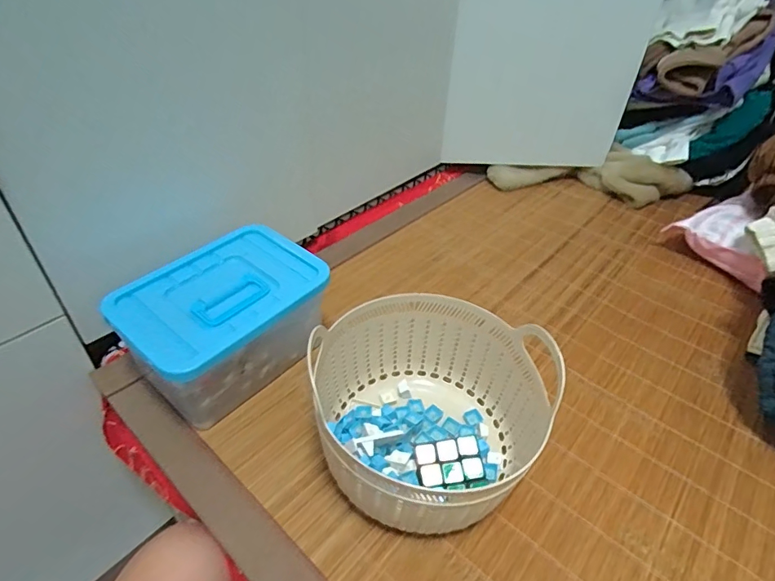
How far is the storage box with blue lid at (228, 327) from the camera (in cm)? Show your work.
Edge pixels: (145, 378), (312, 253)
Actual span ≈ 25.4 cm
Span in pixels = √((312 − 145)² + (378 − 253)²) = 209 px
Focal length ≈ 460 px
Distance = focal length × actual span ÷ span in pixels = 460 × 25.4 ÷ 209 = 55.9 cm
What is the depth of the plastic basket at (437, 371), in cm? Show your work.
Edge pixels: (310, 391), (565, 391)
Actual span ≈ 26.8 cm
Span in pixels = 565 − 310 = 255 px
Distance = focal length × actual span ÷ span in pixels = 460 × 26.8 ÷ 255 = 48.3 cm
